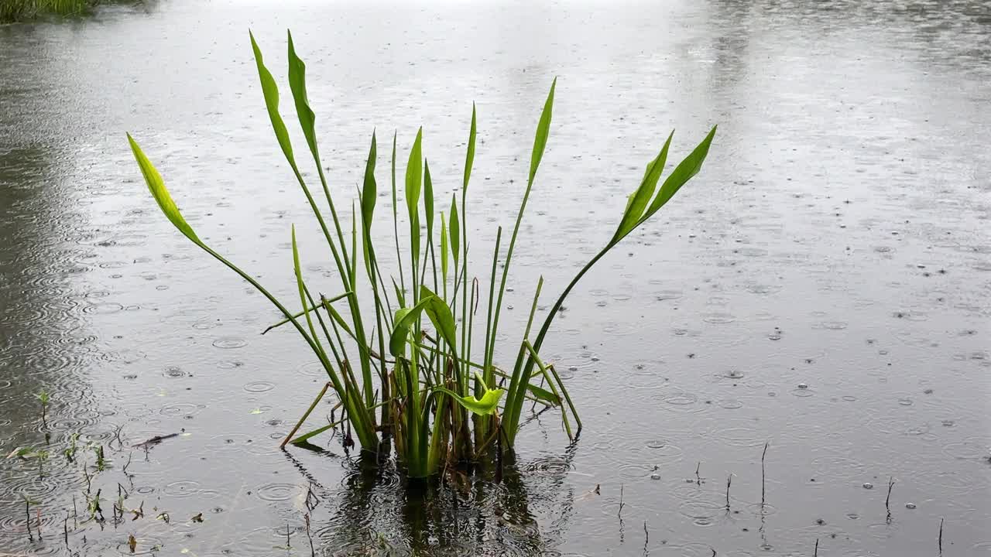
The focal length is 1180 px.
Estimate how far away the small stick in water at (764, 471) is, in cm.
311.1
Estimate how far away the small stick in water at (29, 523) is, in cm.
285.5
